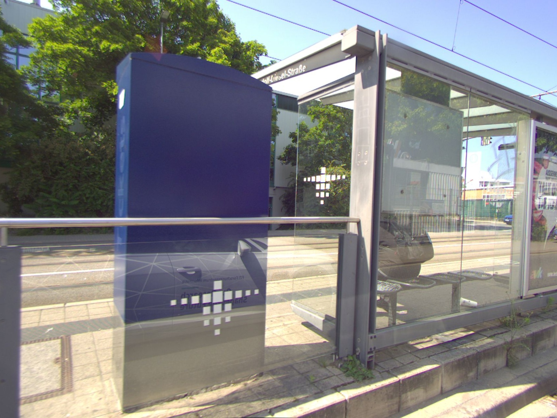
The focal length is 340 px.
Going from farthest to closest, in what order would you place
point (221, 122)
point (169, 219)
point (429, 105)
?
point (429, 105)
point (221, 122)
point (169, 219)

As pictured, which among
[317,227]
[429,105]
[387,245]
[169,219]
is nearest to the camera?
[169,219]

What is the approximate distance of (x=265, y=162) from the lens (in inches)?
87.8

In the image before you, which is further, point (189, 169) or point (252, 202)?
point (252, 202)

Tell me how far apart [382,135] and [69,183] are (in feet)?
47.5

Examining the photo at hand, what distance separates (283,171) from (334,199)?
590 centimetres

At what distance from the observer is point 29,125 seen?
13.3 m

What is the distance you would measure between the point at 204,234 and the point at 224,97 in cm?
81

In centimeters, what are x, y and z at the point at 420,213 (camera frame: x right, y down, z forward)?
(124, 4, 304)

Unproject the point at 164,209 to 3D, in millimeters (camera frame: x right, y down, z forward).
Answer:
(-648, 4, 1928)

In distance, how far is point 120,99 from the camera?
1797mm

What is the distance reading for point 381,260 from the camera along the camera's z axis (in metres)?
3.31

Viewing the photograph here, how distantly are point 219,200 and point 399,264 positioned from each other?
199cm

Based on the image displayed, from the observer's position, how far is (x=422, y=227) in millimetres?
3346

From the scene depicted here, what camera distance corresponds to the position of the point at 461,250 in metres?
10.4

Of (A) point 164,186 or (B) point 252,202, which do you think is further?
(B) point 252,202

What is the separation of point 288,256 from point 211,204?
6.13 metres

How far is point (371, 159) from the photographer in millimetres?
2467

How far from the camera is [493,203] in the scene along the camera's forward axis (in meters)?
3.63

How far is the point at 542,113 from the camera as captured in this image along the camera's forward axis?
402 cm

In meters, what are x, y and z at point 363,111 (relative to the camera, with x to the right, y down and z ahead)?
(0.60, -0.67, 2.47)

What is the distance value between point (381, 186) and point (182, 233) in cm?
150

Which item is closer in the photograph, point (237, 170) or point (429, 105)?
point (237, 170)
